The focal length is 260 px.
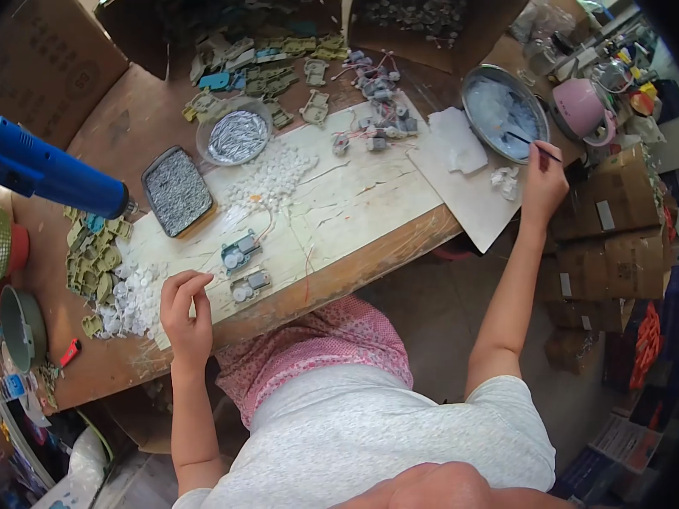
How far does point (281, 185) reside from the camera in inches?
14.01

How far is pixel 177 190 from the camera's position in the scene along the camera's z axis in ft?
1.097

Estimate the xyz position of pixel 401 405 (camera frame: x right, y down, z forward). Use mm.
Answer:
(63, 149, 224)

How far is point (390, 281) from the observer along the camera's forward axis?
3.520ft

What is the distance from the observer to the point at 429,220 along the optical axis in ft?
1.269

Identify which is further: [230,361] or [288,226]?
[230,361]

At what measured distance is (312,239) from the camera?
0.364m

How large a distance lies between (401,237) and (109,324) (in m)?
0.505

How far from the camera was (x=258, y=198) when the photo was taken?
0.352 m

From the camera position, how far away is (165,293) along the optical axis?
0.253 meters

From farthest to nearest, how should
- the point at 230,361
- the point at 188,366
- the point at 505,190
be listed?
1. the point at 230,361
2. the point at 505,190
3. the point at 188,366

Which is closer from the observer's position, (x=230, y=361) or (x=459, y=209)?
(x=459, y=209)

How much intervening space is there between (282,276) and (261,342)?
197 millimetres

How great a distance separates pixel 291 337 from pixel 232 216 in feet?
0.870

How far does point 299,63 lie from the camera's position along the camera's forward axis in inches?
14.33

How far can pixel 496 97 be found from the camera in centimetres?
37.6

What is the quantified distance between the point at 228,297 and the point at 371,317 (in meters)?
0.269

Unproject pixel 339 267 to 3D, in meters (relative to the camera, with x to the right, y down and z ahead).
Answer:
(0.000, 0.018, 0.367)

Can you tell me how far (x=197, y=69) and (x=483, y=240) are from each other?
57.3cm

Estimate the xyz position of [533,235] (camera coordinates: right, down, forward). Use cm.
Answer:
(26.8, -2.6, 28.7)

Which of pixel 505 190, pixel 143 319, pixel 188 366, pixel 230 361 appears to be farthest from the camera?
pixel 230 361

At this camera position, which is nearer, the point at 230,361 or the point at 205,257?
the point at 205,257

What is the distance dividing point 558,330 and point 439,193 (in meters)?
1.536
